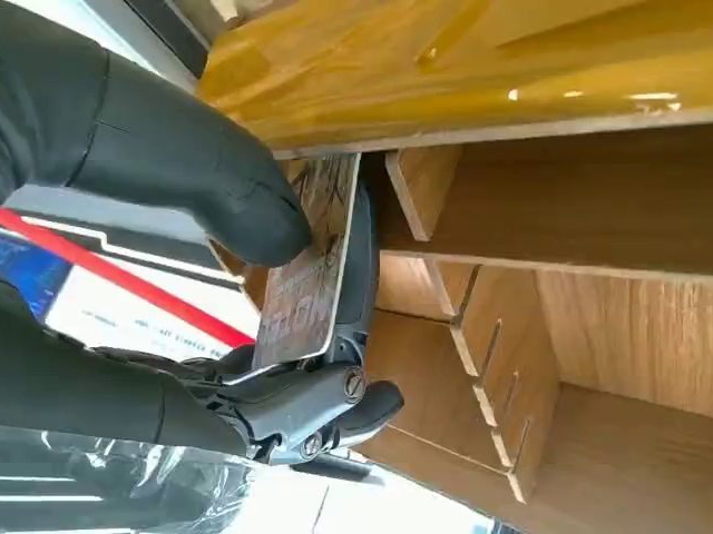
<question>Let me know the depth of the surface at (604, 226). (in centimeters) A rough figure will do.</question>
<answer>11 centimeters</answer>
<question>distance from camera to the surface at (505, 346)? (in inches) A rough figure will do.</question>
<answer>6 inches</answer>
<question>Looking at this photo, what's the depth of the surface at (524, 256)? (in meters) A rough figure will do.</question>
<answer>0.12 meters</answer>
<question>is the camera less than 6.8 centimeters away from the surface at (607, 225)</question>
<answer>no</answer>
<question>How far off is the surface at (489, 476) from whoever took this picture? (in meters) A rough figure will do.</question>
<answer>0.21 meters</answer>
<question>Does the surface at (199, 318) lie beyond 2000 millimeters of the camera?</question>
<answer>no</answer>
